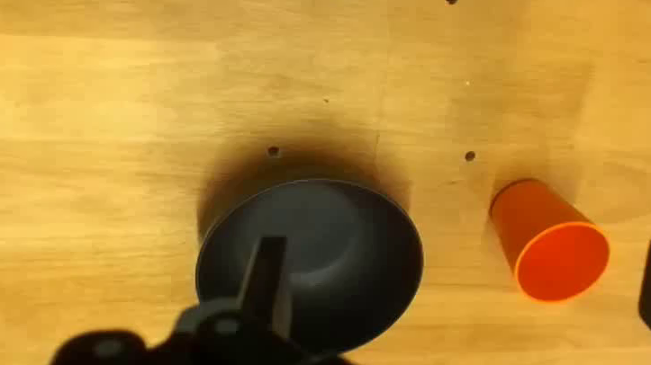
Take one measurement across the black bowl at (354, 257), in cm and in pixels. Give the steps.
True span ~ 17.3 cm
Opposite edges: (225, 215), (410, 302)
Apparent span = sqrt((410 - 225)**2 + (302 - 215)**2) = 204 px
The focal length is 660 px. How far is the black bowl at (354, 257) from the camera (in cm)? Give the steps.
Distance from the camera = focal length * true span / apparent span = 660 * 17.3 / 204 = 56.0 cm
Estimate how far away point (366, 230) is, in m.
0.56
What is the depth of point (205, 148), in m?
0.51
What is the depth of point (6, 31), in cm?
44.1
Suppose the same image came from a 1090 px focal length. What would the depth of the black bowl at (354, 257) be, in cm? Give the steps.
Distance from the camera = focal length * true span / apparent span = 1090 * 17.3 / 204 = 92.4 cm
